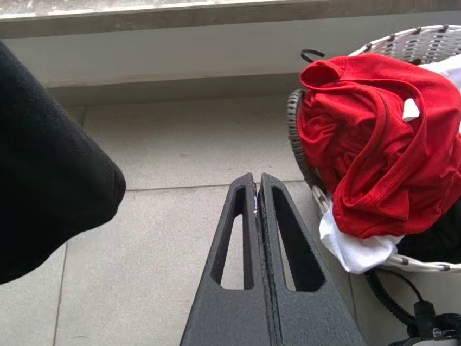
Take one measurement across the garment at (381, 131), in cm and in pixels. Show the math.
Actual span: about 21.8 cm
Edges: (373, 54), (393, 235)
Apparent span = sqrt((393 - 373)^2 + (235 - 54)^2) = 182 px
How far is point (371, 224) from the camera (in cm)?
38.6
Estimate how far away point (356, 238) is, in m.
0.405
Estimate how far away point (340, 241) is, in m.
0.412
